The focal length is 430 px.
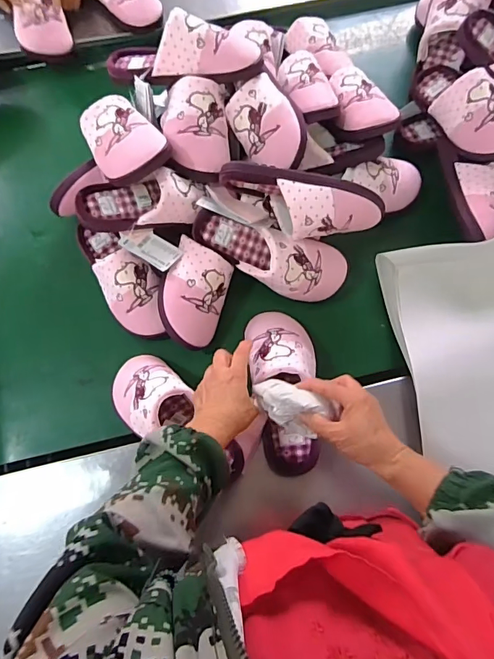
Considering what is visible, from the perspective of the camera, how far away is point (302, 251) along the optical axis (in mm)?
632

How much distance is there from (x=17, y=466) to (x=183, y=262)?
1.335 ft

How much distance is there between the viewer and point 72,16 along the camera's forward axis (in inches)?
35.16

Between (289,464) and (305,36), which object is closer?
(289,464)

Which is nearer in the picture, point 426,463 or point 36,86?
point 426,463

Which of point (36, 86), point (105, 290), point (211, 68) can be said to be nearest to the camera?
point (211, 68)

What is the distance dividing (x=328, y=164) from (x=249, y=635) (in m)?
0.649

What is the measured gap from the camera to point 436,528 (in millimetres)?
390

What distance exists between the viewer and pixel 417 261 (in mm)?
653

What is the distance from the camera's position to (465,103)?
2.193 feet

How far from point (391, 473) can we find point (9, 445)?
574 millimetres

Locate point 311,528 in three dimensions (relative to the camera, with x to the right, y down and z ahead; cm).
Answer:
(5.1, 15.7, 34.0)

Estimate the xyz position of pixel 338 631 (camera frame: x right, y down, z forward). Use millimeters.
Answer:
(47, 156, 224)

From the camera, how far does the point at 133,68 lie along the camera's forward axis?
2.219 ft

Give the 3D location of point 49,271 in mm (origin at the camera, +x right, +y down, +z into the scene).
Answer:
(-346, -101, 753)

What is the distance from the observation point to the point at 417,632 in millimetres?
217

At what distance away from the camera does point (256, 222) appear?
24.39 inches

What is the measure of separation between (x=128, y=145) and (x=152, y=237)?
0.451 ft

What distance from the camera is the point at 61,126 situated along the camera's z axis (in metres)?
0.884

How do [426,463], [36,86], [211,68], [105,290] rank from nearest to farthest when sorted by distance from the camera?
[426,463], [211,68], [105,290], [36,86]

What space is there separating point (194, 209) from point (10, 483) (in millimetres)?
478

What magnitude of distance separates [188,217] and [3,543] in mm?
527

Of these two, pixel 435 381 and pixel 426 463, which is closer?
pixel 426 463
